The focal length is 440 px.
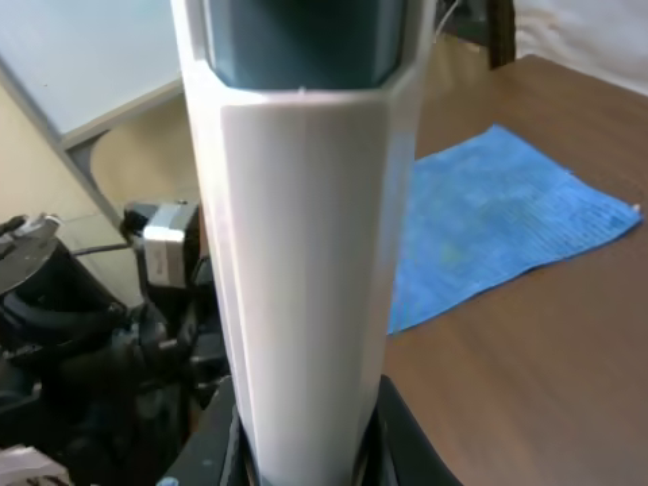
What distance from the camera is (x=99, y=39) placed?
1.182 m

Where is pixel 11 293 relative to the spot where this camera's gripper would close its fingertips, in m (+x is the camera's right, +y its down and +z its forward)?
(-0.194, 0.001, 0.171)

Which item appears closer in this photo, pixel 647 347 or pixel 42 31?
pixel 647 347

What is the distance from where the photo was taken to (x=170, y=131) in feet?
4.665

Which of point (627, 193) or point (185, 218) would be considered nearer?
point (185, 218)

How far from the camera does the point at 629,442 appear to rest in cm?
35.0

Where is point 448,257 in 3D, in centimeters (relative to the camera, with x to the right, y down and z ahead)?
(15.3, 1.8, 55.3)

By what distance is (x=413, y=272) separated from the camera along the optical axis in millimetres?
554

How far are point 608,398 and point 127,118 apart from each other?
1.346 meters

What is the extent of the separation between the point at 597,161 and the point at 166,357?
58.0cm

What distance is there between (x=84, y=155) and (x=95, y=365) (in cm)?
124.1

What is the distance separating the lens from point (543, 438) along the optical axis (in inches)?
14.65

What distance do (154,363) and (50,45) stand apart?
1.208 metres

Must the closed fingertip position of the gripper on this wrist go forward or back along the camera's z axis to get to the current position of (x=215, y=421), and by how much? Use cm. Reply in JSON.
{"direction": "back", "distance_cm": 2.5}

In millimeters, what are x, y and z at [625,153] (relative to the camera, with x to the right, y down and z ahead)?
(389, -116, 586)

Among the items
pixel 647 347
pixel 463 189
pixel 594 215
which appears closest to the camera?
pixel 647 347

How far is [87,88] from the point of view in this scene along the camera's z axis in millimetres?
1240

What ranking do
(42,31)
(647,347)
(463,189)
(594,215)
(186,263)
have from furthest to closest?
(42,31) > (463,189) > (594,215) > (647,347) > (186,263)

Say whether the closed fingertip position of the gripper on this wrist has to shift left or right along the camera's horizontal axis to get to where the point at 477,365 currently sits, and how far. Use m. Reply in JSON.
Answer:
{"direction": "right", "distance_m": 0.154}

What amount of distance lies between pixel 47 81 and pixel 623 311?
1399 mm

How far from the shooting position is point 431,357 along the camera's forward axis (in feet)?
1.516

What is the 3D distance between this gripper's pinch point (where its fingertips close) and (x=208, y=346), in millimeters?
176

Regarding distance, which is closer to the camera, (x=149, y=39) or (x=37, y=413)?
(x=37, y=413)

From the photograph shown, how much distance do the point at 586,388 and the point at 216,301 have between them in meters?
0.325

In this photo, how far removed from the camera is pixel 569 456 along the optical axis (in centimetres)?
35.6

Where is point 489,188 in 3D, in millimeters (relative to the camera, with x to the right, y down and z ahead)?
(228, -76, 623)

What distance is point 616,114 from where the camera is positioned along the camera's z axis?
2.140 ft
